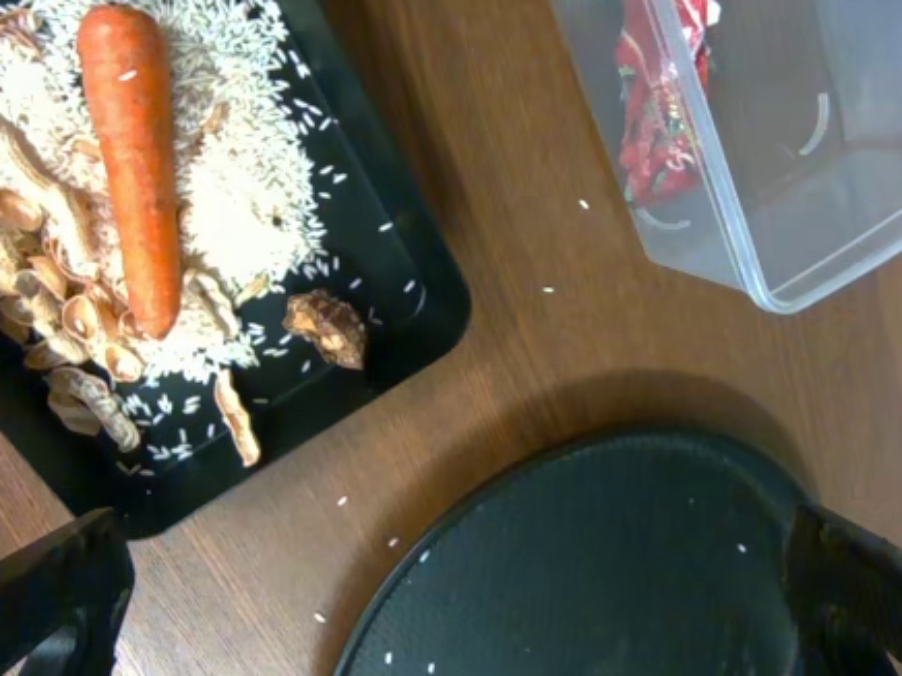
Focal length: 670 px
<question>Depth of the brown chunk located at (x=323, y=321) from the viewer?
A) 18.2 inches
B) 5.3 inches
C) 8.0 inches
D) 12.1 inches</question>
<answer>D</answer>
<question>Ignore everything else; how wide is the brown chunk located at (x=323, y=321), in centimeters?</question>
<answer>2.5 centimeters</answer>
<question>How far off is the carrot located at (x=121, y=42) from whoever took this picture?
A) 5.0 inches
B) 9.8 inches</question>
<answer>B</answer>
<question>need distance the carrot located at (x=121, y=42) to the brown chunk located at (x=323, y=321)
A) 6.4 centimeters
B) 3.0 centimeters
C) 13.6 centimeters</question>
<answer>C</answer>
